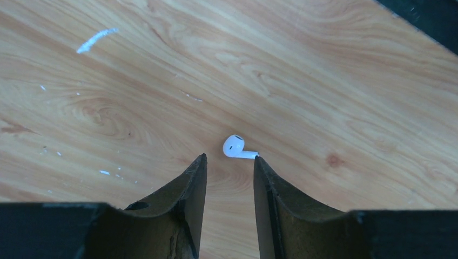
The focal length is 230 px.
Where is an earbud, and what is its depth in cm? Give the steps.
Position in the image: (234, 144)
Endpoints: (226, 139), (246, 158)
Size in pixels = sqrt((246 - 226)**2 + (158 - 139)**2) = 28 px
Actual size ~ 2.4 cm
Depth = focal length * actual size / size in pixels = 230 * 2.4 / 28 = 19.7 cm
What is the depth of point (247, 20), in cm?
16.1
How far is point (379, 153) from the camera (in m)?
0.20
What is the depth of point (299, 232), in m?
0.05
